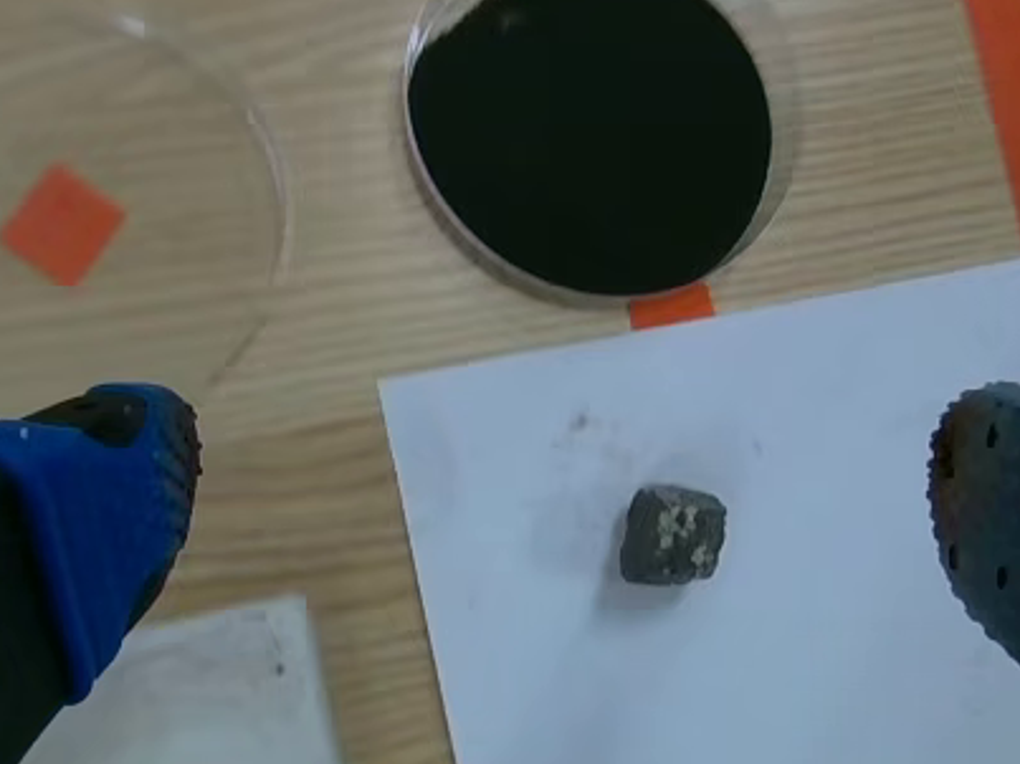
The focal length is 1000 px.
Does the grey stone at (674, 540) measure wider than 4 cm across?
no

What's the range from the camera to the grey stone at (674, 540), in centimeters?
Looks like 19.4 cm.

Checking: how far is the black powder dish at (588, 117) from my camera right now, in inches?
Close to 8.7 in.

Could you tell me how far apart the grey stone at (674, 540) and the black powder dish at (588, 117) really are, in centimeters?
Somewhere around 9.6 cm.

